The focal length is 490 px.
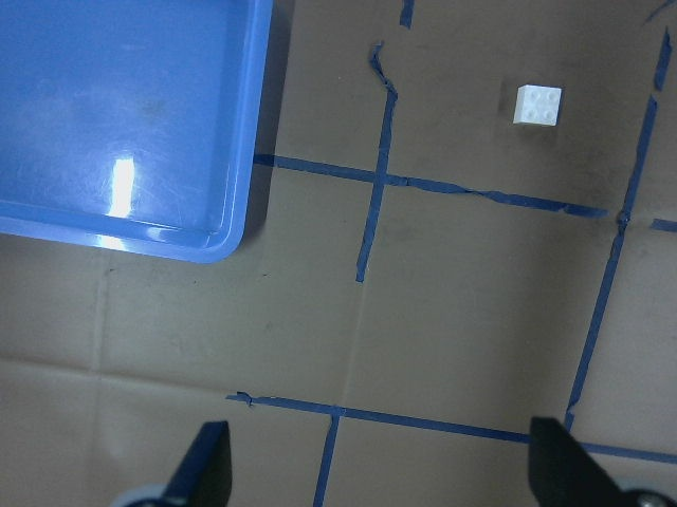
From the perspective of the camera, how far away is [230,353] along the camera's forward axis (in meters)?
0.491

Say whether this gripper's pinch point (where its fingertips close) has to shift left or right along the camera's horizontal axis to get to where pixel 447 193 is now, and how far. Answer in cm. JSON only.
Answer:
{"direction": "right", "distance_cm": 8.7}

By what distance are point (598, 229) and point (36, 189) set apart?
536 millimetres

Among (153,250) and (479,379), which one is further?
(479,379)

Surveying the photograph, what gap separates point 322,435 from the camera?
0.508 metres

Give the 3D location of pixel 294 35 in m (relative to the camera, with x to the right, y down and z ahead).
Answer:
(-0.045, -0.192, 0.436)

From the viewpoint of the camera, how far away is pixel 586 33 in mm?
438

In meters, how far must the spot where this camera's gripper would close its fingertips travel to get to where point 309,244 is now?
0.320

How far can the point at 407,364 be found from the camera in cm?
49.4

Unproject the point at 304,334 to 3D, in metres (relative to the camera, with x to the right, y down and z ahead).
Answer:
(-0.041, 0.084, 0.487)

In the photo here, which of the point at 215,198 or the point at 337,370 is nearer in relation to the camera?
the point at 215,198

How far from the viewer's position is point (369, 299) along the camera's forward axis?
0.481 m

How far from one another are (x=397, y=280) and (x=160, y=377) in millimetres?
259

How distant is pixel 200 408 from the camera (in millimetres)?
502

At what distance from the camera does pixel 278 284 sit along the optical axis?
18.79 inches

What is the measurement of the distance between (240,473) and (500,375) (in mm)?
290

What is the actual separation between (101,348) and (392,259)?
305mm

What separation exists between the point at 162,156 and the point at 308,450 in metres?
0.329

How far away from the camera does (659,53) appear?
0.442 metres

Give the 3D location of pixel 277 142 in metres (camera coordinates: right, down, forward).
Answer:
(-0.062, -0.100, 0.453)

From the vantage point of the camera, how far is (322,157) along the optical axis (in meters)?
0.455

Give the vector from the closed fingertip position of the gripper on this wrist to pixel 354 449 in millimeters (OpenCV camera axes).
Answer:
(0, 149, 351)

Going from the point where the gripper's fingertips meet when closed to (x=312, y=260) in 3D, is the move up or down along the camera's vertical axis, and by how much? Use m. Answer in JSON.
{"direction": "up", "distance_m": 0.050}

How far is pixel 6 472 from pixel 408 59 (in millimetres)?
587
